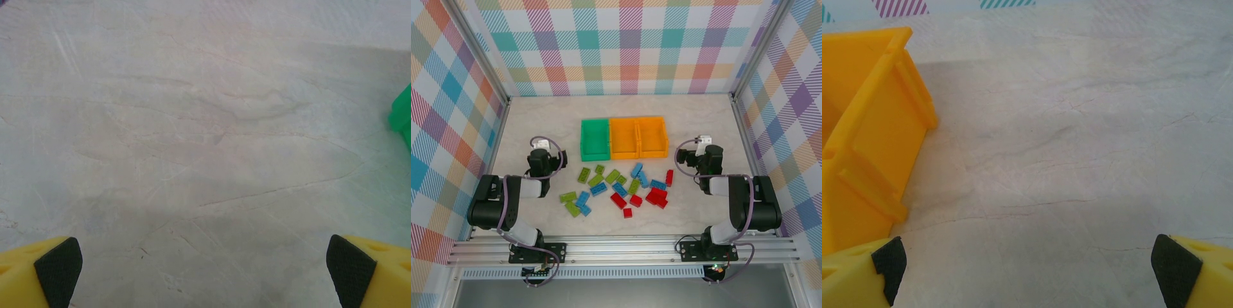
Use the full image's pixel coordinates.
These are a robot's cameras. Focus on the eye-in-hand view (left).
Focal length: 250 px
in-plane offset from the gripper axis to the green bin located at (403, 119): Right by 5.7 inches / up by 0.7 inches
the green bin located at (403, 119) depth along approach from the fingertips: 4.1 inches
